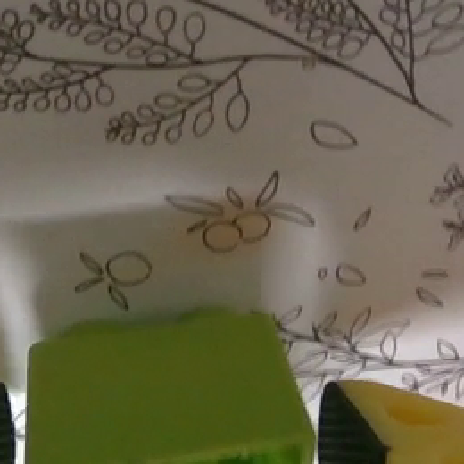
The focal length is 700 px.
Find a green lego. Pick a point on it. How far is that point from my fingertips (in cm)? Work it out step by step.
Where the fingertips would meet: pixel (165, 412), depth ≈ 9.4 cm
Green lego: pixel (165, 445), depth ≈ 7.6 cm
Ahead = object depth − fingertip depth = 7.6 − 9.4 = -1.8 cm
Right of the fingertips ≈ 0.0 cm
Down from the fingertips ≈ -0.3 cm
Straight-line distance = √(ahead² + right² + down²) = √((-1.8)² + 0.0² + (-0.3)²) = 1.8 cm
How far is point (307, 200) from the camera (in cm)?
8.8
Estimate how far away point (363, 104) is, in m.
0.081
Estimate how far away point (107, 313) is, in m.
0.094
